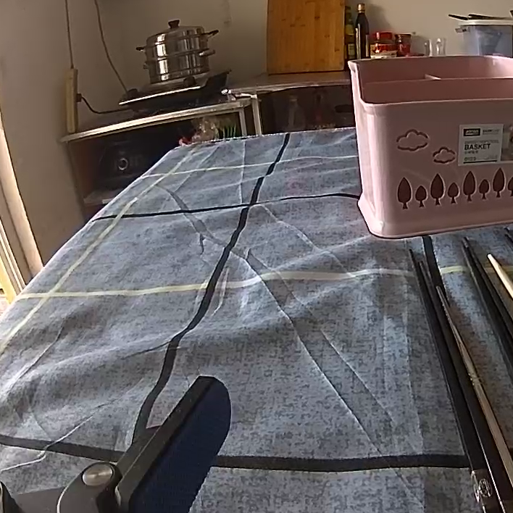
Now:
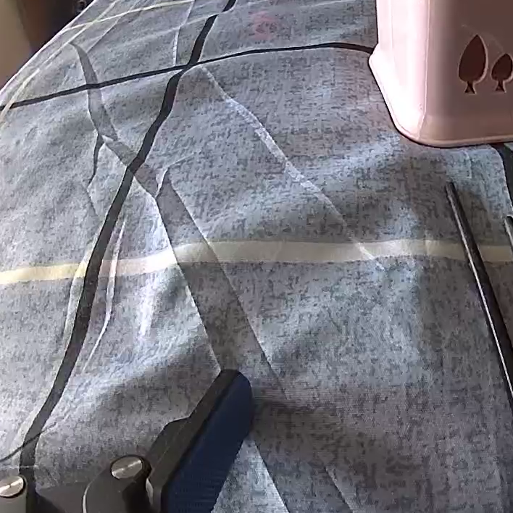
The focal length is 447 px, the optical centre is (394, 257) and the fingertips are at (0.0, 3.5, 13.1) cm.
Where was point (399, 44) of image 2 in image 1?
[369, 187]
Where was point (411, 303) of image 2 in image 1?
[371, 288]
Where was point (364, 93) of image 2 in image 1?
[355, 218]
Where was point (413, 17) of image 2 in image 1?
[374, 172]
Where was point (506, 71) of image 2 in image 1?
[423, 195]
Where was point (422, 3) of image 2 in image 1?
[376, 165]
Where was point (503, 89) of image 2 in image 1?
[423, 205]
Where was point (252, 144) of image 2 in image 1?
[295, 239]
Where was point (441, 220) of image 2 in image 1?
[388, 262]
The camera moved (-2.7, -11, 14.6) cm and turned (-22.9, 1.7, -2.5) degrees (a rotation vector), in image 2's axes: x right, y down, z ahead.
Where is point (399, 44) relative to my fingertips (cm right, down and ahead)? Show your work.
Match in image 1: (369, 187)
Lens distortion: too large to triangulate
Depth by eye ≈ 17.9 cm
Right of the camera ≈ 0.2 cm
Down from the camera ≈ -9.3 cm
Offset = (right, down, depth) − fingertips = (0.2, -9.3, 17.9) − (0.0, 3.5, 13.1) = (0.2, -12.8, 4.8) cm
Between the fingers? no
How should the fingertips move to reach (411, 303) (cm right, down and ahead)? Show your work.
Match in image 1: (371, 288)
Lens distortion: small
Without the rotation = (371, 288) rotated by (22.9, -1.7, 2.5) degrees = (359, 102)
Shift in y = 102 − 303 = -201 px
Pixels from centre = 102 − 257 = -155 px
Depth = (focal length × move down − pixels from centre × move ahead) / shift = (447 × (-11) − (-155) × 14.6) / (-201) = (-4917 − (-2263)) / (-201) = -2654 / (-201) = 13.2 cm
Right of the camera = (x − centre x) × depth / focal length = (411 − 394) × 13.2 / 447 = 0.5 cm
Down from the camera = (y − centre y) × depth / focal length = (303 − 257) × 13.2 / 447 = 1.4 cm
Offset = (right, down, depth) − fingertips = (0.5, 1.4, 13.2) − (0.0, 3.5, 13.1) = (0.5, -2.1, 0.1) cm
Between the fingers? no
